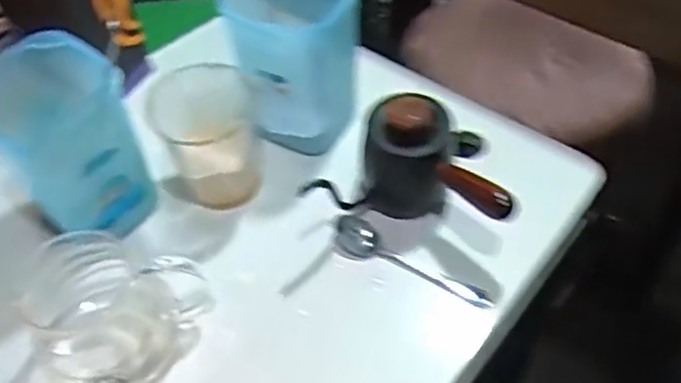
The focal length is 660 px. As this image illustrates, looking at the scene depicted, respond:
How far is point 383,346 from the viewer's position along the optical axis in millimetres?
538

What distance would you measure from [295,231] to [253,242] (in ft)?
0.12

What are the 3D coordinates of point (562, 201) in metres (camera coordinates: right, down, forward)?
(0.190, 0.009, 0.567)

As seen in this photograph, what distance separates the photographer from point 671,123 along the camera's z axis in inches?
47.53

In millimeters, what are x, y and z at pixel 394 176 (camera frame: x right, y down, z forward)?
(43, -12, 530)

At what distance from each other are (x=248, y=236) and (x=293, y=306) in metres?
0.08

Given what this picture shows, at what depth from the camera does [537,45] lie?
93.5 centimetres

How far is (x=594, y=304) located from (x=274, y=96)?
101.3 centimetres

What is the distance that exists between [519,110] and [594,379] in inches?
25.92

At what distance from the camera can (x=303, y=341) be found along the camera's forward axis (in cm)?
55.1

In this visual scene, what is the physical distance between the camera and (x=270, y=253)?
57.2 centimetres

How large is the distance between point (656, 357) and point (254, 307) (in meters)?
1.00

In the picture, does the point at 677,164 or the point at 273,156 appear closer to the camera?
the point at 273,156

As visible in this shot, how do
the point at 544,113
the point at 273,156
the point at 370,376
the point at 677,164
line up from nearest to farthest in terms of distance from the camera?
the point at 370,376, the point at 273,156, the point at 544,113, the point at 677,164

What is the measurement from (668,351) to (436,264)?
0.93 meters

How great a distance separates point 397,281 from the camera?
54.2 cm

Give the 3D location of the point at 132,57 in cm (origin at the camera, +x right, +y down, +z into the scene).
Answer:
(-21.5, -13.8, 68.5)

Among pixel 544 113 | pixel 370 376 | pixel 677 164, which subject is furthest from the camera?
pixel 677 164

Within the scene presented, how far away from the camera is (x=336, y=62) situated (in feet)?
1.88

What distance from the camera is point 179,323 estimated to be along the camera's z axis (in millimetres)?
512

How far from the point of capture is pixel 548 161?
596 mm

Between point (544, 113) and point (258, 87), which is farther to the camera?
point (544, 113)

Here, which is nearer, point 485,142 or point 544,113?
point 485,142
